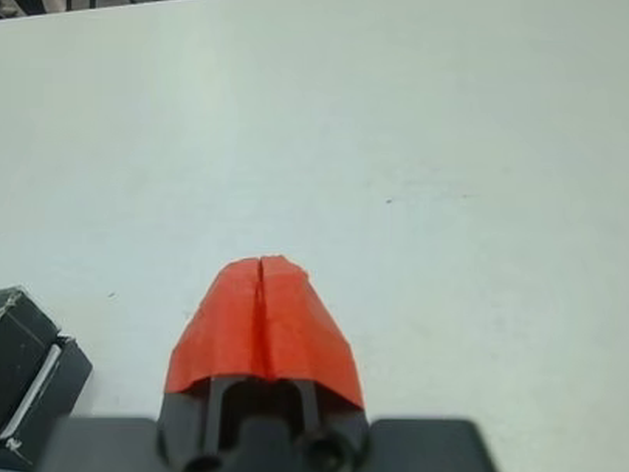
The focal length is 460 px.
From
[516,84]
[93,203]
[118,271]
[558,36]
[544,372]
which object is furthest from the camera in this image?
[558,36]

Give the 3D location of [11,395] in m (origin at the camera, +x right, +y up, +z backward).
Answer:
(-0.104, -0.054, -0.142)

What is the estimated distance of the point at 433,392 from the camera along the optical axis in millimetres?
166

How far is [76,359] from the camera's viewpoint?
6.68 inches

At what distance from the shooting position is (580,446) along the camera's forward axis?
0.489ft

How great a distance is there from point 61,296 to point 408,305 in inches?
6.50

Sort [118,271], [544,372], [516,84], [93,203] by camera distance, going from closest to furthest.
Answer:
[544,372], [118,271], [93,203], [516,84]

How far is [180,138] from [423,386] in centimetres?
24.3

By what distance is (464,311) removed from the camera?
0.639ft

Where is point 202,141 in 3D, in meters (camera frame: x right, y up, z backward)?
(-0.077, 0.064, -0.323)

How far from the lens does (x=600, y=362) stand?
0.173 meters

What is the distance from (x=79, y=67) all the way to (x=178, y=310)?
0.365 metres

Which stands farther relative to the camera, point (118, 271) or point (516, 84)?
point (516, 84)

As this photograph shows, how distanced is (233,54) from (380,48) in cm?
12.9

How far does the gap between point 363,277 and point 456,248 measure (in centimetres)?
4.6

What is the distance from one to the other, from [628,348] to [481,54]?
27.6 cm

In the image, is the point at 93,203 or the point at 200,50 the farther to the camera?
the point at 200,50

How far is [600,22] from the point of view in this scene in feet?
1.376

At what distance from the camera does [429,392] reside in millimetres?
166

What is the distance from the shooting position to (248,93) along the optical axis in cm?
37.6

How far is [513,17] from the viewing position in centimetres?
44.2

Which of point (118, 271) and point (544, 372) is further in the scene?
point (118, 271)

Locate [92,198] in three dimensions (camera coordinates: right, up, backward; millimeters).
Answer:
(-138, 24, -280)
